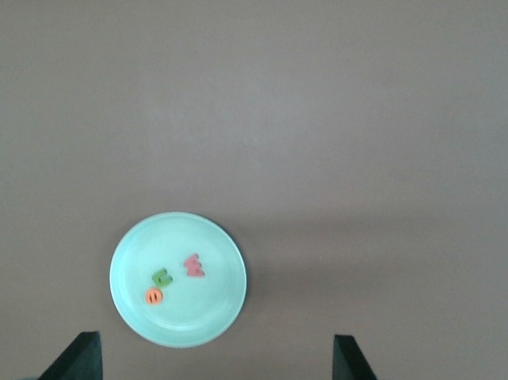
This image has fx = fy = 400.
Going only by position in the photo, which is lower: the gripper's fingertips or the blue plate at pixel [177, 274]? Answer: the gripper's fingertips
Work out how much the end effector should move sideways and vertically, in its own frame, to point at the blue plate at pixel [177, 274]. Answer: left by 8.8 cm; down by 10.1 cm
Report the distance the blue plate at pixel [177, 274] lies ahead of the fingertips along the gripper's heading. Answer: about 41.5 cm
